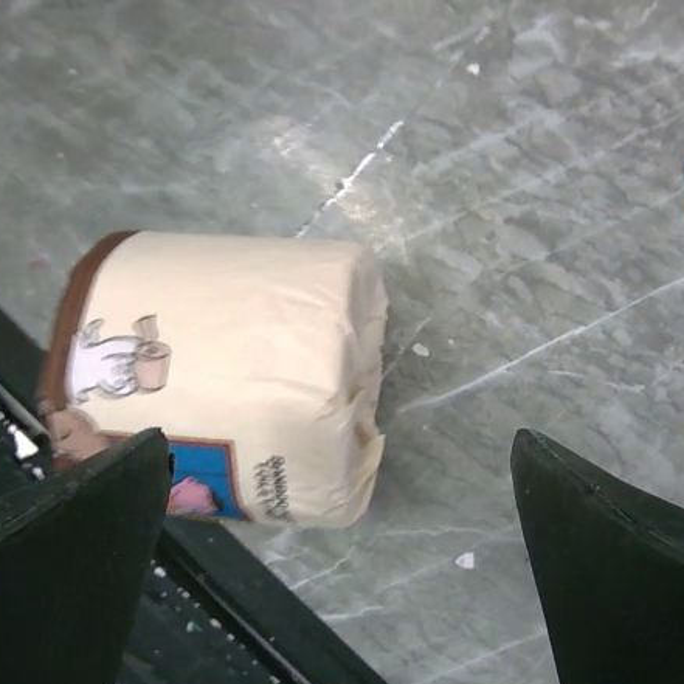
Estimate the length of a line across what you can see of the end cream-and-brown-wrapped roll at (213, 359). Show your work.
Physical span ≈ 10.5 cm
Edge pixels: (206, 517), (220, 237)
Span in pixels = √((220 - 206)² + (517 - 237)²) = 280 px
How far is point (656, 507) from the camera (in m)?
0.093
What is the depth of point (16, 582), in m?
0.084
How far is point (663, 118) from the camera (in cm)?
29.5
